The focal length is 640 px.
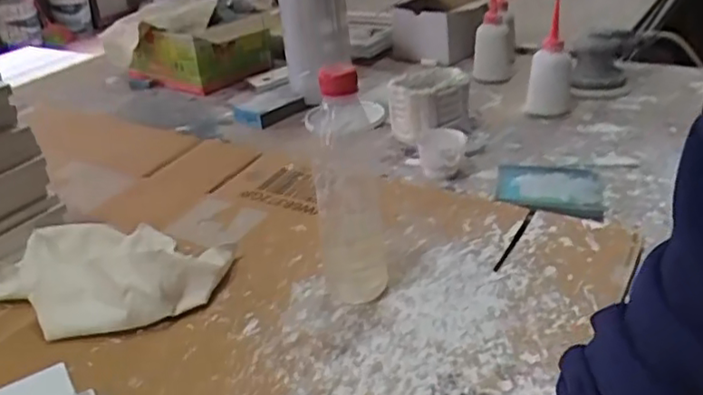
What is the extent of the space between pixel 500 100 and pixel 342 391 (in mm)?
671

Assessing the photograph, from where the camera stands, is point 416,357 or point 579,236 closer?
point 416,357

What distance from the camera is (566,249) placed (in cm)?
64.7

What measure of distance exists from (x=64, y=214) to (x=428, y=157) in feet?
1.45

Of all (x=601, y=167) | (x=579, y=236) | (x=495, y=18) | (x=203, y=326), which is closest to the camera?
(x=203, y=326)

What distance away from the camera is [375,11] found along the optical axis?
128.2 cm

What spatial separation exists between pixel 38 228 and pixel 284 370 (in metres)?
0.34

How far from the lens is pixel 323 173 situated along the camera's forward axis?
0.56 meters

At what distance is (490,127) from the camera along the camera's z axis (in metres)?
0.94

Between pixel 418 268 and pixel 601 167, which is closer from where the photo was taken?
pixel 418 268

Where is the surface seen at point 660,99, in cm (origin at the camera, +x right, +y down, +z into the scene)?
(47.9, -15.2, 99.2)

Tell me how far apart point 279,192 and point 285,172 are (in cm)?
4.3

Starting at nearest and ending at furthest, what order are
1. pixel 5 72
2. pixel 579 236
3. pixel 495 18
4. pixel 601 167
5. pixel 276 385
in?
pixel 276 385
pixel 579 236
pixel 601 167
pixel 495 18
pixel 5 72

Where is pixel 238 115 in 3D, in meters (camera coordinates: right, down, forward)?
(-0.188, -0.136, 1.067)

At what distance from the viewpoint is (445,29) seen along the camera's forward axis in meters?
1.24

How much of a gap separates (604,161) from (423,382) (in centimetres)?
45.4

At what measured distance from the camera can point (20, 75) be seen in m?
2.16

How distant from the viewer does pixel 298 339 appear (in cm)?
57.4

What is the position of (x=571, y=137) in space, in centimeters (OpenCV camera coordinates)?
(30.5, -8.4, 89.1)

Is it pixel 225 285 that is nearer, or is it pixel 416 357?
pixel 416 357

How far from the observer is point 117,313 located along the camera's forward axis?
0.59 m

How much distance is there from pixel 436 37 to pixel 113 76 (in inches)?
24.17

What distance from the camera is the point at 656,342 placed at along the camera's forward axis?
0.24m
